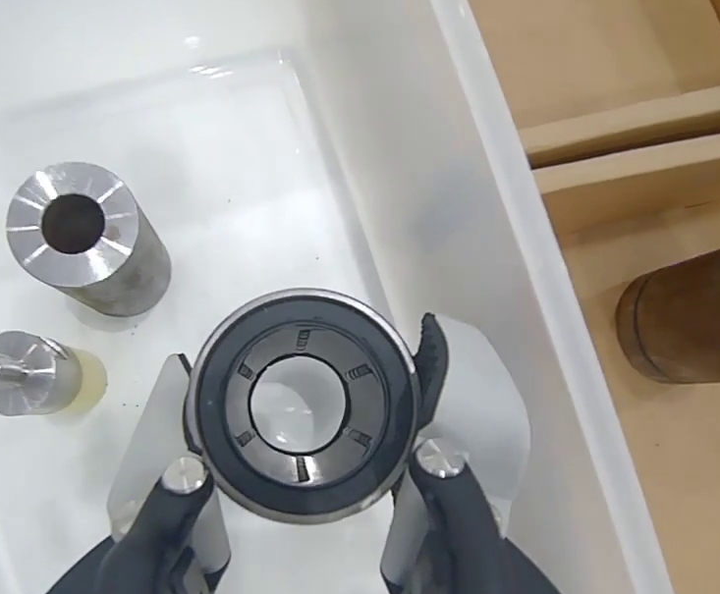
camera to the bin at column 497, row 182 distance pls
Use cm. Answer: 10.6 centimetres
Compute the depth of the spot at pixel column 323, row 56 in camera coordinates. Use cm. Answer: 19.1 centimetres
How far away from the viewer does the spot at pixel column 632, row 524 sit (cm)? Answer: 9.4 centimetres
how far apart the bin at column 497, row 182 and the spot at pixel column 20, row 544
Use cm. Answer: 20.3 centimetres
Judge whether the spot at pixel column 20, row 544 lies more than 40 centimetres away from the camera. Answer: nope
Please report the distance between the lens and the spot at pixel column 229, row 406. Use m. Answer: 0.103 metres
